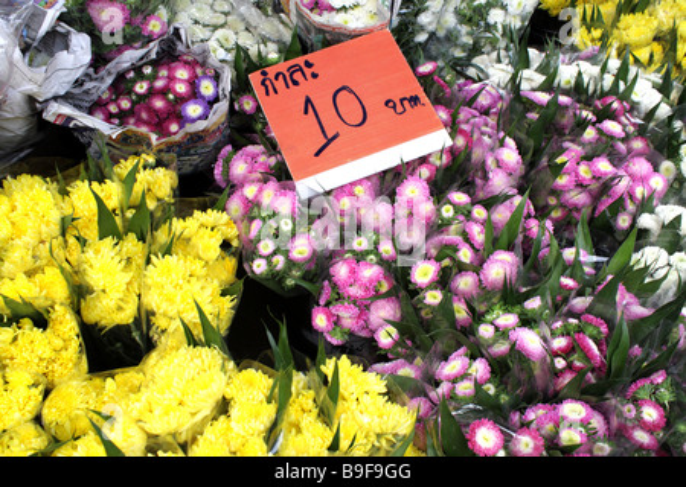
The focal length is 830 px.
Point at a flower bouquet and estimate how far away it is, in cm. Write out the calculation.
Pixel: (147, 92)
Edge pixels: (43, 113), (227, 98)
Span in pixels = sqrt((227 - 43)^2 + (113 - 98)^2) = 185 px
Physical span ≈ 24.2 cm
Distance = focal length * physical span / span in pixels = 830 * 24.2 / 185 = 108.6 cm
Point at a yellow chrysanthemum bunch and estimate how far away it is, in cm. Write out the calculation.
Pixel: (305, 417)
Edge pixels: (205, 429), (412, 411)
Span in pixels = sqrt((412 - 205)^2 + (429 - 411)^2) = 208 px
Physical span ≈ 18.5 cm
Distance = focal length * physical span / span in pixels = 830 * 18.5 / 208 = 73.8 cm
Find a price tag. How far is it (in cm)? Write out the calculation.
Pixel: (348, 113)
Edge pixels: (266, 113), (435, 111)
Span in pixels = sqrt((435 - 266)^2 + (113 - 111)^2) = 169 px
Physical span ≈ 20.2 cm
Distance = focal length * physical span / span in pixels = 830 * 20.2 / 169 = 99.2 cm
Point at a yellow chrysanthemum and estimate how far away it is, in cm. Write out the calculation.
Pixel: (180, 388)
Edge pixels: (139, 422), (221, 353)
Span in pixels = sqrt((221 - 139)^2 + (422 - 353)^2) = 107 px
Physical span ≈ 9.2 cm
Distance = focal length * physical span / span in pixels = 830 * 9.2 / 107 = 71.4 cm
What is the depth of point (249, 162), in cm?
101.9
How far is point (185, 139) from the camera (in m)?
1.033
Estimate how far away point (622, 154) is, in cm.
100.9
